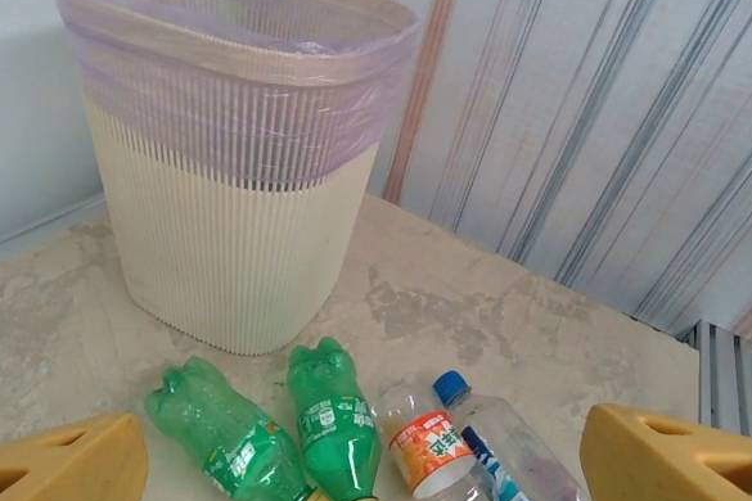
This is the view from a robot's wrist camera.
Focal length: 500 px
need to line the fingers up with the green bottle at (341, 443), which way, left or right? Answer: Left.
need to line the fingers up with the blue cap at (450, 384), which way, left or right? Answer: Right.
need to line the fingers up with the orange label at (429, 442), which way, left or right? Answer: Right.
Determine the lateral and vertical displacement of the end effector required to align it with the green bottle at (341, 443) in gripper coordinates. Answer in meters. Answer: Left: 0.013 m, down: 0.225 m.
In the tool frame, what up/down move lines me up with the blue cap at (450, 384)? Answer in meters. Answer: Down: 0.241 m.
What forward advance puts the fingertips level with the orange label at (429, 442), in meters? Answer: About 0.212 m.
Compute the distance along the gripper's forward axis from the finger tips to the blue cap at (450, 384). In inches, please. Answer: About 11.3 in.
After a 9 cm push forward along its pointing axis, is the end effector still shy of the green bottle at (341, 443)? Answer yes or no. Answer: Yes.
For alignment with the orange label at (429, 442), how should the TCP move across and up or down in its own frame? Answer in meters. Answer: Right: 0.056 m, down: 0.233 m.
